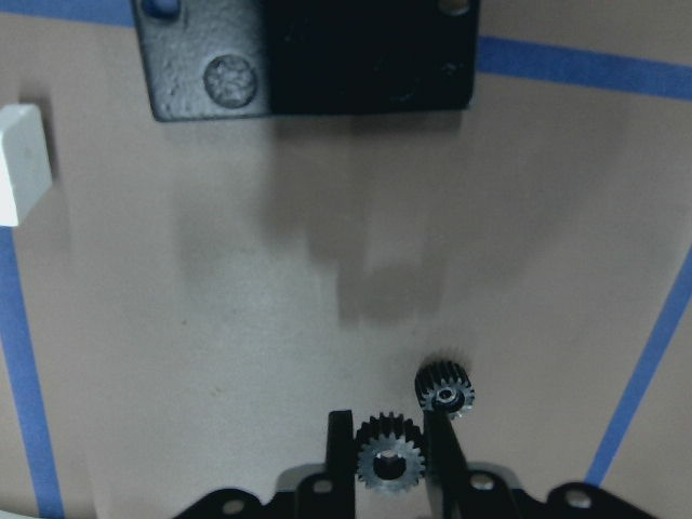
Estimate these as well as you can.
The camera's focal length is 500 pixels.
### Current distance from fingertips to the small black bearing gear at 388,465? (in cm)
1.1 cm

